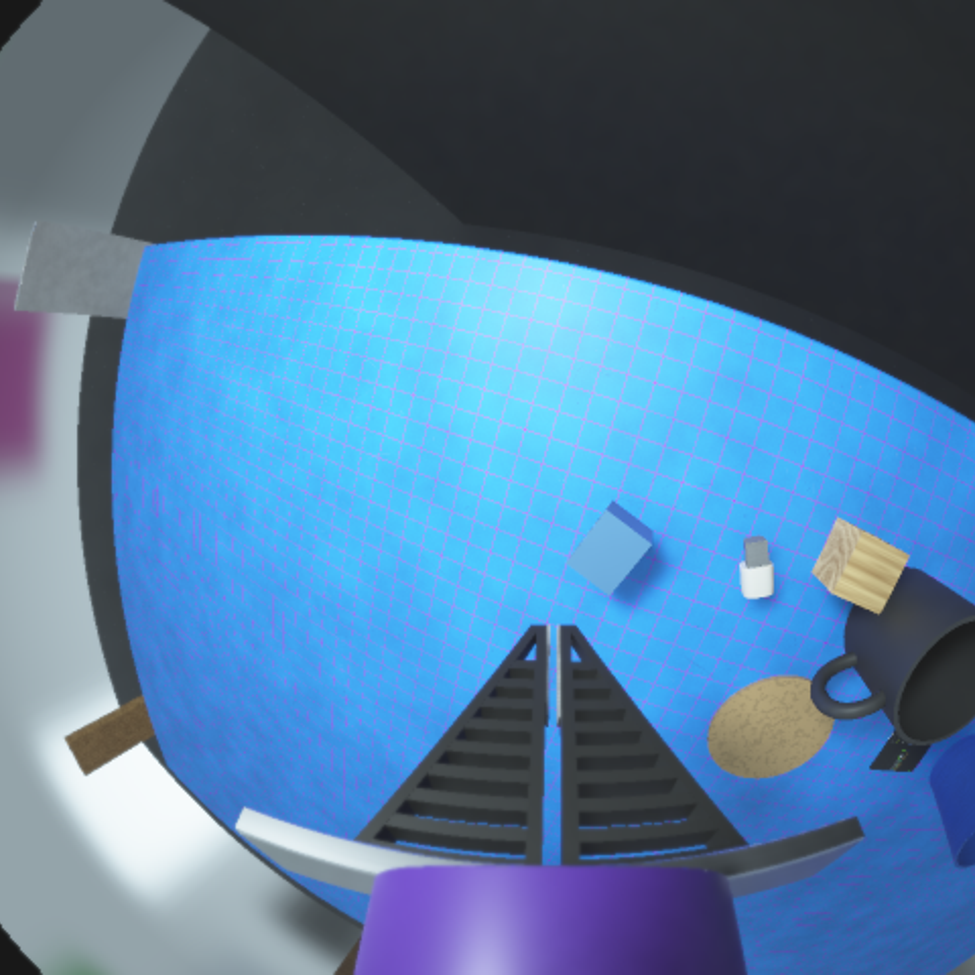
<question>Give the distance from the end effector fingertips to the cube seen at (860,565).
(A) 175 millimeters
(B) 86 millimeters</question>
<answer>A</answer>
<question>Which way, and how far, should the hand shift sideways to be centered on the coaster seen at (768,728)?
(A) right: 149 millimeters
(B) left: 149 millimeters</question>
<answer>A</answer>
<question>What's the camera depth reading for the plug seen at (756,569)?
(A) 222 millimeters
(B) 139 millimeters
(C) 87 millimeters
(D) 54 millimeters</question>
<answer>A</answer>
